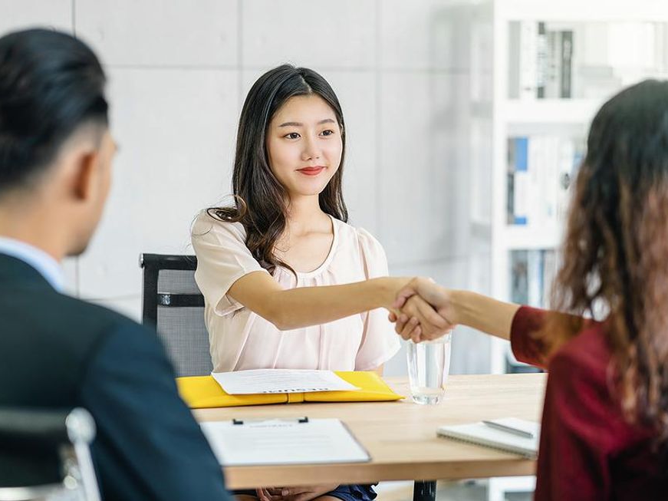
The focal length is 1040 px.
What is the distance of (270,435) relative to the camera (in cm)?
178

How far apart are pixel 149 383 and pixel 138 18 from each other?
8.49 ft

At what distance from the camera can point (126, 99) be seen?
3.48 m

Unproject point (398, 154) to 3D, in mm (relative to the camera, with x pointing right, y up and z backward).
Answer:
(254, 378, -4101)

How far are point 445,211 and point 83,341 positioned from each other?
327cm

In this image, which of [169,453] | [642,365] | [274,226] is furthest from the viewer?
[274,226]

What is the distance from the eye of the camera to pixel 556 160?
403cm

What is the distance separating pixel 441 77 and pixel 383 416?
244cm

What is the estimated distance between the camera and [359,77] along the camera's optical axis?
13.0 ft

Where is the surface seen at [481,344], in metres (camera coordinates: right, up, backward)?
(0.60, -0.39, -4.27)

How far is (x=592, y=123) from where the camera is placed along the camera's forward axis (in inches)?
55.5

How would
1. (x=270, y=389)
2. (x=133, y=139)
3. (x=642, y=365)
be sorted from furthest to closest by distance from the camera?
(x=133, y=139)
(x=270, y=389)
(x=642, y=365)

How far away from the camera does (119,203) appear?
3.49m

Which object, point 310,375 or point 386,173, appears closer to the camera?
point 310,375

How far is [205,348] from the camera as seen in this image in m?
2.61

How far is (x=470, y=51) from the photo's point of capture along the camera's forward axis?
4215mm

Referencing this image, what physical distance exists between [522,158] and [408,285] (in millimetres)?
1810

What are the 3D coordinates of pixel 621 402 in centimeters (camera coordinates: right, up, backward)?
(36, -19, -129)

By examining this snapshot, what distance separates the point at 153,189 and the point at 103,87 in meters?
2.35

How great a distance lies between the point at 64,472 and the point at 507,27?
3262mm

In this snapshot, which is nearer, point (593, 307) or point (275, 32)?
point (593, 307)

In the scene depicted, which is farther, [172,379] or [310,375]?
[310,375]

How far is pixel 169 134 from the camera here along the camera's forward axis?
11.7 ft
